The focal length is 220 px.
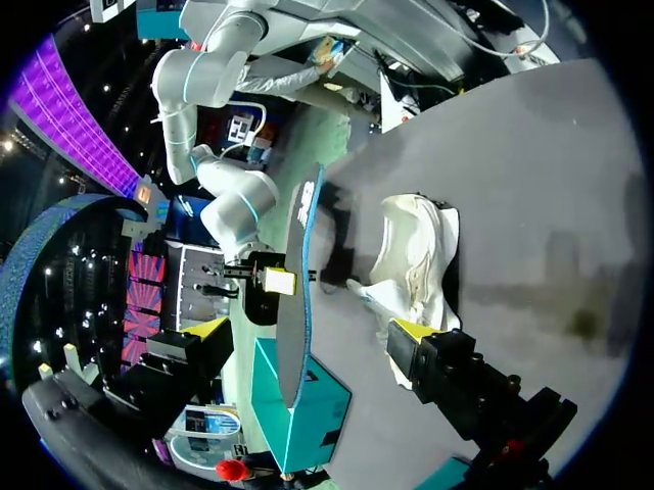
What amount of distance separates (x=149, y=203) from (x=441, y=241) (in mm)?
7277

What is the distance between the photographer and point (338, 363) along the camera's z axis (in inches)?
18.88

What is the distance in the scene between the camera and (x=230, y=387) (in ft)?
17.718

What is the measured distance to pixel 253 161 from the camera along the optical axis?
18.930 feet

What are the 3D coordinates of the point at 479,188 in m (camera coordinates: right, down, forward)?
(0.241, -0.084, 0.252)

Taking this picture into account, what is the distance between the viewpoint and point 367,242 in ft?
1.575

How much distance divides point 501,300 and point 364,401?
34.5cm

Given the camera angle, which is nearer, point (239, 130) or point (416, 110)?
point (416, 110)

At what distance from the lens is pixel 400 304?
216 millimetres

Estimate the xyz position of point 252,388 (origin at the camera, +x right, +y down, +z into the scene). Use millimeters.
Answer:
(-245, 533, 642)

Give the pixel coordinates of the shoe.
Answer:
(418, 256)

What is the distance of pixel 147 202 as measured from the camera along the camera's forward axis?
499.3 cm

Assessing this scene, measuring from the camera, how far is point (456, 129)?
11.41 inches

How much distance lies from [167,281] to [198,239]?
1.752 m

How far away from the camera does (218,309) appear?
6258mm

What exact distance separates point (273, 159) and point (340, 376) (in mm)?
5638

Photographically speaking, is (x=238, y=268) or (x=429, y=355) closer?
(x=429, y=355)

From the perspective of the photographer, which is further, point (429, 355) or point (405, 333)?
point (405, 333)
